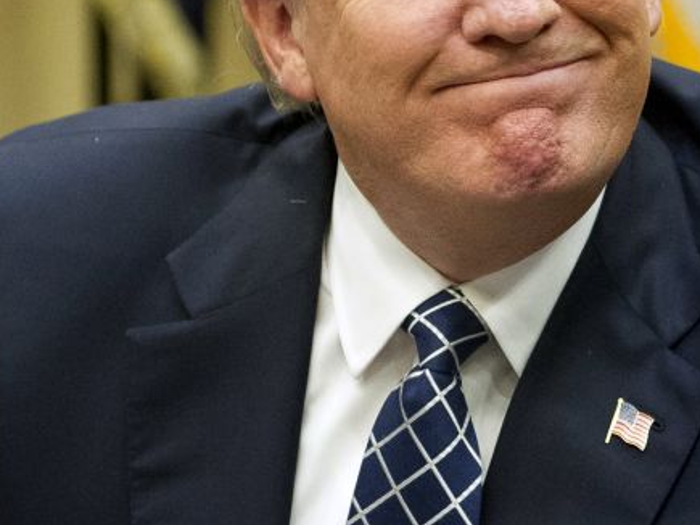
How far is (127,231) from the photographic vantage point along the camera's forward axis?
1971 millimetres

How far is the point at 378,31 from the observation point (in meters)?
1.74

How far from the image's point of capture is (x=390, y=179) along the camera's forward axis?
1.82 meters

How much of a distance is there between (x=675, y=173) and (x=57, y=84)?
293 cm

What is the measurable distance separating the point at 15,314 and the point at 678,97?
554 millimetres

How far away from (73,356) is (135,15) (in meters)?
2.21

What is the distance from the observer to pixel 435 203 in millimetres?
1794

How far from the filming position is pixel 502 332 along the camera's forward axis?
1.85m

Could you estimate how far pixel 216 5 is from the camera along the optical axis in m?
4.39

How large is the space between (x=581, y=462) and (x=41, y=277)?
463 mm

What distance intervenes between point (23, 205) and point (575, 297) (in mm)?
459

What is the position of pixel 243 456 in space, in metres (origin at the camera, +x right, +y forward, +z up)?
(-0.08, 1.87, -0.15)

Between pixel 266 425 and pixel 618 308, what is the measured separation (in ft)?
0.92

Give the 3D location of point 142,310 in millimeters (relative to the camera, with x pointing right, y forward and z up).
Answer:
(-162, 1941, -37)

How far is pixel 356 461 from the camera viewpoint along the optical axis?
6.17 feet

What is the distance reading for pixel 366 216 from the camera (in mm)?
1917

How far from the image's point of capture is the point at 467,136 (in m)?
1.73

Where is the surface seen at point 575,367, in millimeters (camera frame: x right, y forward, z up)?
(166, 1817, -78)
